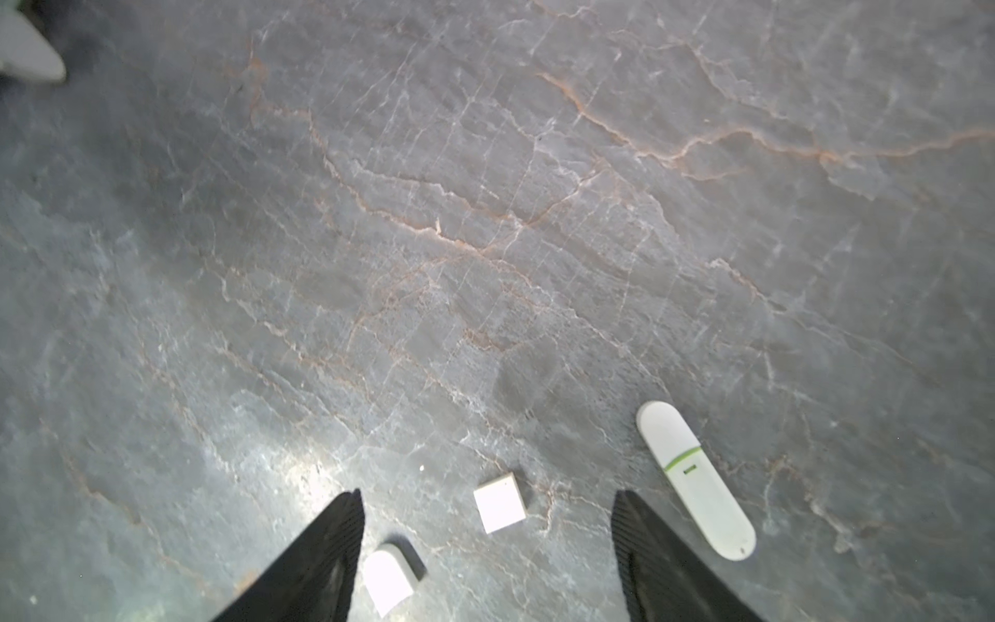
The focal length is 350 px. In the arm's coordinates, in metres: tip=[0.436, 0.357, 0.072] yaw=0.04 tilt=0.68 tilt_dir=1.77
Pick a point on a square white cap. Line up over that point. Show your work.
Square white cap: pixel (499, 502)
Where the gripper would land: (506, 462)
Gap right in the image: about -0.003 m
Gap up in the image: about -0.014 m
Image right, in the arm's axes = (cos(yaw), sin(yaw)) = (cos(0.04), sin(0.04)) = (0.999, 0.040)
Image up, in the arm's axes = (-sin(yaw), cos(yaw)) = (-0.040, 0.999)
Move = gap right * image right + gap up * image up = -0.003 * (0.999, 0.040) + (-0.014) * (-0.040, 0.999) = (-0.002, -0.014) m
Target = tip + move = (0.436, 0.357) + (-0.002, -0.014) = (0.434, 0.343) m
Distance to move = sqrt((-0.002)^2 + (-0.014)^2) = 0.014 m
Lined up to begin with (within 0.02 m)? 0.014 < 0.02, so yes
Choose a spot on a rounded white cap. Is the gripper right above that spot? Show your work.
Rounded white cap: pixel (387, 581)
Where the gripper would land: (506, 462)
Gap right in the image: about -0.050 m
Gap up in the image: about -0.044 m
Image right, in the arm's axes = (cos(yaw), sin(yaw)) = (cos(0.04), sin(0.04)) = (0.999, 0.040)
Image up, in the arm's axes = (-sin(yaw), cos(yaw)) = (-0.040, 0.999)
Move = gap right * image right + gap up * image up = -0.050 * (0.999, 0.040) + (-0.044) * (-0.040, 0.999) = (-0.048, -0.046) m
Target = tip + move = (0.436, 0.357) + (-0.048, -0.046) = (0.388, 0.311) m
Distance to move = sqrt((-0.048)^2 + (-0.046)^2) = 0.066 m
Lined up (within 0.02 m)? 0.066 >= 0.02, so no
